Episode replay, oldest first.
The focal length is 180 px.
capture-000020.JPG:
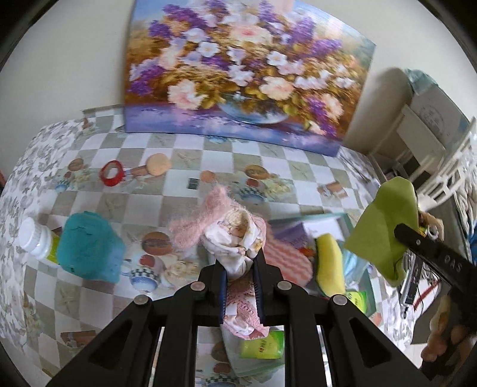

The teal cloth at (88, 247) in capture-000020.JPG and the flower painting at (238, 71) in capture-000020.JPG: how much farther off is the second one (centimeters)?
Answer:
About 15.7 centimeters further away.
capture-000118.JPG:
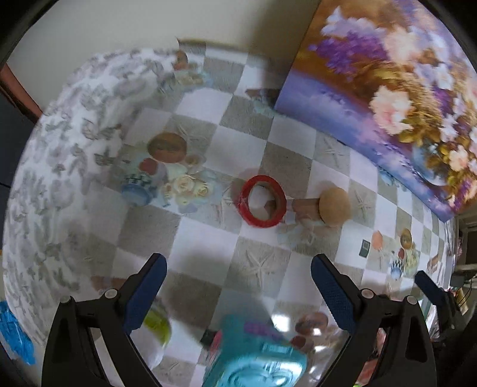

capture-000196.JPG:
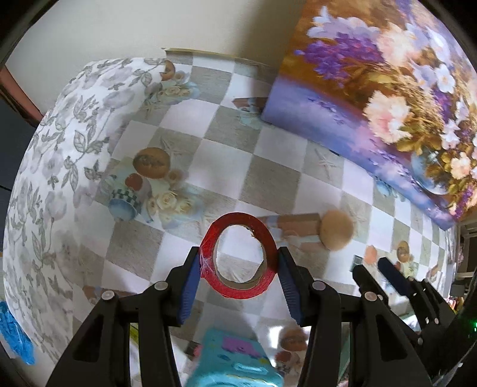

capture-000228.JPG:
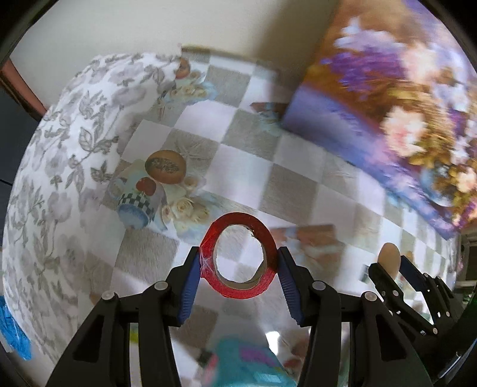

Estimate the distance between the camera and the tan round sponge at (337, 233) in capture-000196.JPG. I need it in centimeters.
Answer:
Estimated at 21.4 centimeters.
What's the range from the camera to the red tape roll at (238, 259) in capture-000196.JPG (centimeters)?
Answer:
The camera is 19.7 centimeters from the red tape roll at (238, 259) in capture-000196.JPG.
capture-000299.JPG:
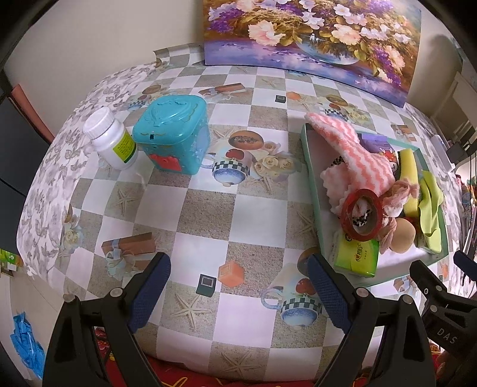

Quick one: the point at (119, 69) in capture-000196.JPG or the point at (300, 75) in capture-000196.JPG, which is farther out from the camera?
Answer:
The point at (119, 69) in capture-000196.JPG is the farther one.
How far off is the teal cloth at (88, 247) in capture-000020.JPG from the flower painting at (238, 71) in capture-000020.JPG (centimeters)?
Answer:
Estimated: 41.1 centimeters.
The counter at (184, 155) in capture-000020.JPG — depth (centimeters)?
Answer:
It's about 37.1 centimeters away.
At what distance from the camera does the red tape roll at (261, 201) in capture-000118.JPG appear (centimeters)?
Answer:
Estimated at 21.1 centimeters.
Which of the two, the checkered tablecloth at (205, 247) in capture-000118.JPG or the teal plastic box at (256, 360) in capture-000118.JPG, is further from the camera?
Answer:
the checkered tablecloth
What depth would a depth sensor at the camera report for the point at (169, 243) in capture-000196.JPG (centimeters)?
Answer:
Close to 19.1 centimeters.
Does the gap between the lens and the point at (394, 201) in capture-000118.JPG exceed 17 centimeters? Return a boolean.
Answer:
True
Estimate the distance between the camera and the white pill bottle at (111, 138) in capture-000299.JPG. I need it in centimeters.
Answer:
Roughly 20.0 centimeters from the viewpoint.
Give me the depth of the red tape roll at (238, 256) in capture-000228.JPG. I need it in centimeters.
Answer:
It's 19.2 centimeters away.
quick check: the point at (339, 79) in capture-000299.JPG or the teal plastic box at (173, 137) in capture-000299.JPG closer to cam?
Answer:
Should be the teal plastic box at (173, 137) in capture-000299.JPG.
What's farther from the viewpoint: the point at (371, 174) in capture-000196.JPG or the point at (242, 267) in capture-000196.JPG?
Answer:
The farther one is the point at (371, 174) in capture-000196.JPG.
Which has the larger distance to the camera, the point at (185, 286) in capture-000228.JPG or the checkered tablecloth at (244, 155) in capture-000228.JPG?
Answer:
My answer is the checkered tablecloth at (244, 155) in capture-000228.JPG.
